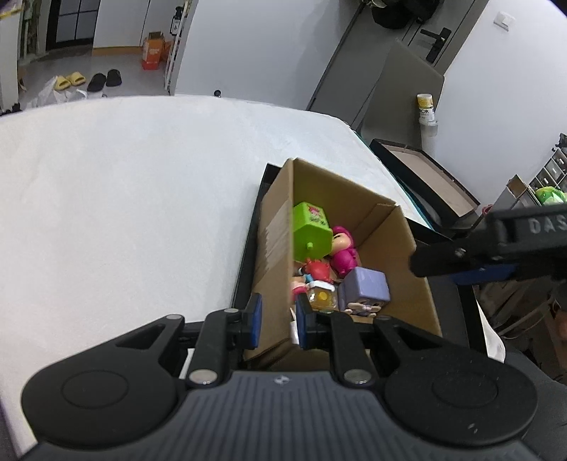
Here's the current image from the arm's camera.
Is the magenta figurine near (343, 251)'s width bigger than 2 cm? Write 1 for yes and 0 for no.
1
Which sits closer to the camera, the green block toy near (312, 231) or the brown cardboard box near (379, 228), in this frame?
green block toy
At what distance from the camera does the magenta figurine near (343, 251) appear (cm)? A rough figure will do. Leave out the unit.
31
